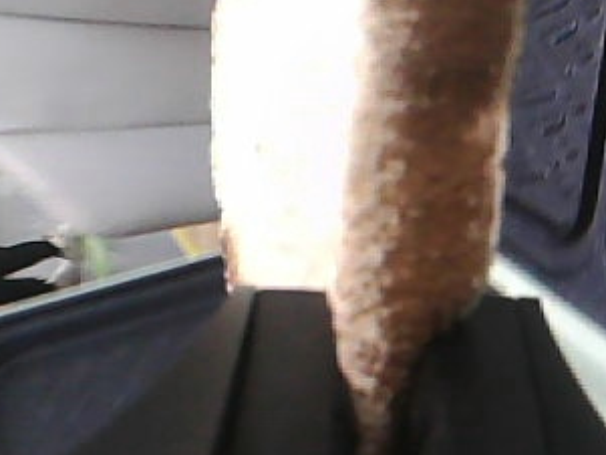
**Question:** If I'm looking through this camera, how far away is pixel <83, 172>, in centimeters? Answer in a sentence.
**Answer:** Pixel <83, 172> sits 121.4 cm from the camera.

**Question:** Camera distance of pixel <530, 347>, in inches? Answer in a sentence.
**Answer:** Pixel <530, 347> has a depth from the camera of 3.9 in.

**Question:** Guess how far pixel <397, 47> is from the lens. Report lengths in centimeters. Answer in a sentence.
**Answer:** From the viewpoint of this photo, pixel <397, 47> is 8.5 cm away.

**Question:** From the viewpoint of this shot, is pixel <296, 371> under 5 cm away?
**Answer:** no

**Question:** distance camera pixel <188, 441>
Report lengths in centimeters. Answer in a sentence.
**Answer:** Pixel <188, 441> has a depth from the camera of 8.4 cm.

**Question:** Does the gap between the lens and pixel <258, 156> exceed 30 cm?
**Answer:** no

